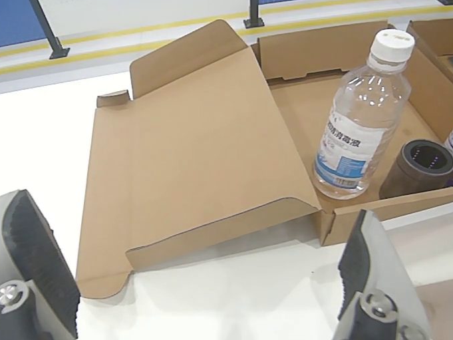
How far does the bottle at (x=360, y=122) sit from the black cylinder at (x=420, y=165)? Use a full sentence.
The real-world distance between the black cylinder and the bottle is approximately 3.2 inches.
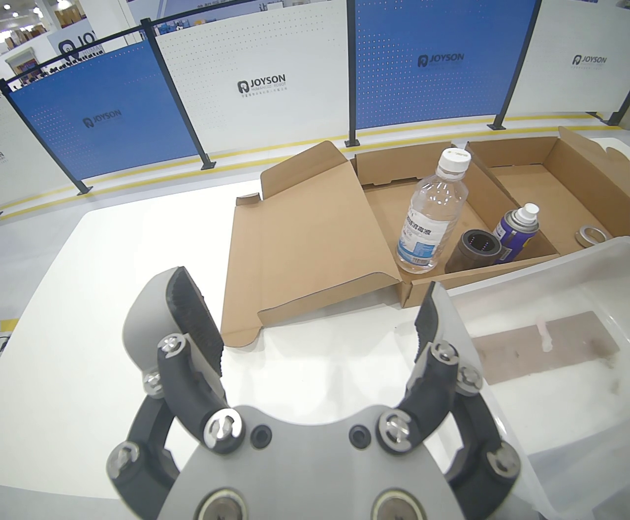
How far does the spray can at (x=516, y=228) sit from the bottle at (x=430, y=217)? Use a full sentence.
The real-world distance between the bottle and the spray can is approximately 4.5 inches.
